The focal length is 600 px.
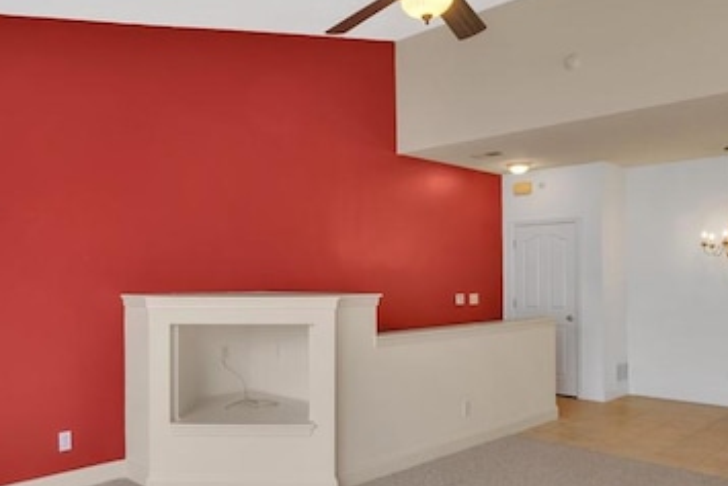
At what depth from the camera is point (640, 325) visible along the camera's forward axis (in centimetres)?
712

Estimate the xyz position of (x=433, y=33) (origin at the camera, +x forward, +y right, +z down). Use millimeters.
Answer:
(4944, 523, -1661)

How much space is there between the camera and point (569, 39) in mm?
4260

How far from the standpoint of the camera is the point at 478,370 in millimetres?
5060

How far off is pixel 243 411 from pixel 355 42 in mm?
3098

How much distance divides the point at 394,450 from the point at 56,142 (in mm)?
3161

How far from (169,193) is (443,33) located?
2487mm

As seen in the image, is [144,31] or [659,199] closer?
[144,31]

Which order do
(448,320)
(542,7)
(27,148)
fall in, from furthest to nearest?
(448,320) → (542,7) → (27,148)

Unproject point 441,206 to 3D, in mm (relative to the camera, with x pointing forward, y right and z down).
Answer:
(5995, 726, -348)

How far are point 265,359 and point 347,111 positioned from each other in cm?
215

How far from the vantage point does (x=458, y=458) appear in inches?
183

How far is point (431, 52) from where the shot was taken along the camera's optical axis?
498 centimetres

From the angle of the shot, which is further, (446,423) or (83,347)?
(446,423)

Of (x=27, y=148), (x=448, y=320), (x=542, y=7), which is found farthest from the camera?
(x=448, y=320)

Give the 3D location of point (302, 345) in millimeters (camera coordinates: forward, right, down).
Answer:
(4337, -472, 763)

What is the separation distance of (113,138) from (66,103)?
365 millimetres

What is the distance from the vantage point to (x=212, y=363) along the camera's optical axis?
172 inches

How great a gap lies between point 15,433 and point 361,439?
2.26m

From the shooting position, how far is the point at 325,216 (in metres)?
4.91

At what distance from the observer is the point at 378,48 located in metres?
5.14

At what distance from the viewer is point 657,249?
7.03m

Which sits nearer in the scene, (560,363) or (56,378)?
(56,378)
